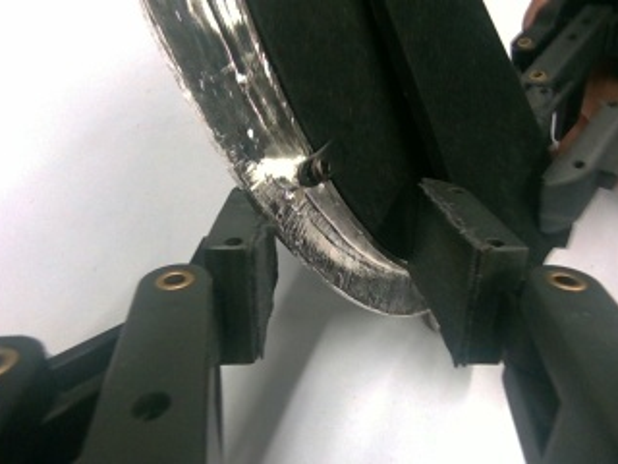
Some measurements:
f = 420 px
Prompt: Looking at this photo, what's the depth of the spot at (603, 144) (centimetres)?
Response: 12.3 cm

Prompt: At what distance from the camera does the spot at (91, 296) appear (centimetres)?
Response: 11.9 cm

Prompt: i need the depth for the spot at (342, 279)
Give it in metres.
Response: 0.109 m

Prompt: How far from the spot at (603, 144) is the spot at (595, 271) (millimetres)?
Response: 99 mm

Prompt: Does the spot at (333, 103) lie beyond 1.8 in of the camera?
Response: Yes

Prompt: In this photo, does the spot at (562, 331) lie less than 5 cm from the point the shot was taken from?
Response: No

